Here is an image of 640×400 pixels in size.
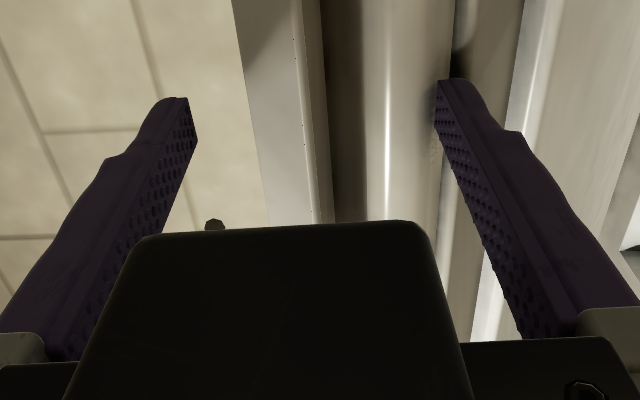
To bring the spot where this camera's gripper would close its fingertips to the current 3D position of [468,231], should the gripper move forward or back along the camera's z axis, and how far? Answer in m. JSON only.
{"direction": "forward", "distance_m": 0.053}

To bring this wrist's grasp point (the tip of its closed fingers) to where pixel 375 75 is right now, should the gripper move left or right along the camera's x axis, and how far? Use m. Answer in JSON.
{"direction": "right", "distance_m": 0.020}

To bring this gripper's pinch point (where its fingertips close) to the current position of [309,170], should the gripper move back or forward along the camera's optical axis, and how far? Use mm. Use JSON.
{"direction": "back", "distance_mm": 19}

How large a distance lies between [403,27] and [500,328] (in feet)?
0.672

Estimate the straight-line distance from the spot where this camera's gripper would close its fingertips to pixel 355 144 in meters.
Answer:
0.021

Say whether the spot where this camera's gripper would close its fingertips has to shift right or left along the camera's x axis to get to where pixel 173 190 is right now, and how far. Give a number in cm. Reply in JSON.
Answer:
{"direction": "left", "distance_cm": 4.0}

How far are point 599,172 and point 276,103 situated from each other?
1.221ft

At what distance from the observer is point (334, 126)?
0.179 meters

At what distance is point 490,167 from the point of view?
4.56 inches

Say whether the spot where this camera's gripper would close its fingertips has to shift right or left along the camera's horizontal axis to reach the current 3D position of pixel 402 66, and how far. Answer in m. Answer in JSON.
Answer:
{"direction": "right", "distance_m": 0.028}

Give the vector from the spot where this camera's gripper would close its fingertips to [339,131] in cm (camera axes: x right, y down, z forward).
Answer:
(0.9, 0.5, 1.3)

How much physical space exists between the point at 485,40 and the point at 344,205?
0.079 meters

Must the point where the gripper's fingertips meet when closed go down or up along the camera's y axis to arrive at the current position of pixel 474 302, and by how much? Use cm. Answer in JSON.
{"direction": "down", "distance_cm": 8.6}

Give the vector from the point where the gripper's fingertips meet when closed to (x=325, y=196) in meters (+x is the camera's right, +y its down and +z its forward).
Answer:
(0.004, 0.028, 0.029)

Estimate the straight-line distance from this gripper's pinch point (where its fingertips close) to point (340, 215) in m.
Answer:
0.052

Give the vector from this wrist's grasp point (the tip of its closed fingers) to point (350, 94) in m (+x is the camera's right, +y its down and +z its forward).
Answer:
(0.013, -0.006, 0.000)

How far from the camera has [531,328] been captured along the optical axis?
0.091m

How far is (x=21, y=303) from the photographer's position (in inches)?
3.52

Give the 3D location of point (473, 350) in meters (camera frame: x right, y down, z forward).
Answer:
(0.020, 0.019, 0.063)

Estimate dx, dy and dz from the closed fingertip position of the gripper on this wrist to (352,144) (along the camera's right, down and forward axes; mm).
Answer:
(14, 10, 12)
